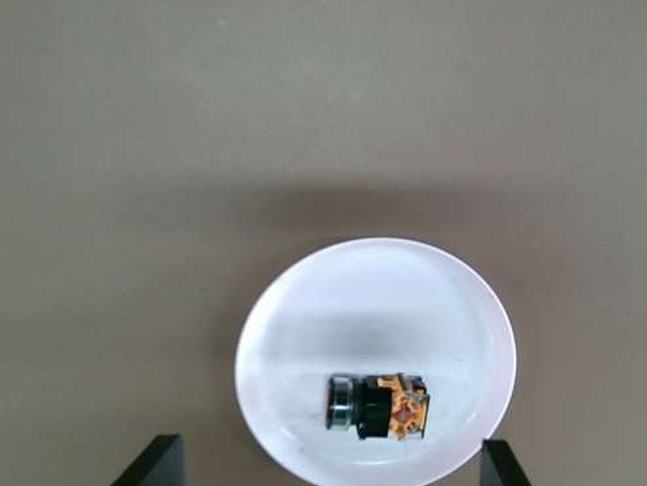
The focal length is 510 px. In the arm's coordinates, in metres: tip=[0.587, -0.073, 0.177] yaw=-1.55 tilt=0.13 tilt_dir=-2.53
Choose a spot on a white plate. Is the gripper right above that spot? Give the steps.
White plate: pixel (364, 307)
Spot straight below the gripper: (331, 298)
Error right in the picture ≈ 0.022 m
Error up in the picture ≈ -0.007 m
Picture right, in the arm's axes = (cos(yaw), sin(yaw)) = (cos(-1.55), sin(-1.55)) = (0.021, -1.000)
Picture up, in the arm's axes = (-sin(yaw), cos(yaw)) = (1.000, 0.021)
Move = error right × picture right + error up × picture up = 0.022 × (0.021, -1.000) + (-0.007) × (1.000, 0.021) = (-0.007, -0.022) m
New position = tip + move = (0.587, -0.073) + (-0.007, -0.022) = (0.580, -0.095) m
Distance to move = √((-0.007)² + (-0.022)²) = 0.023 m
Lined up (within 0.02 m)? 0.023 ≥ 0.02, so no
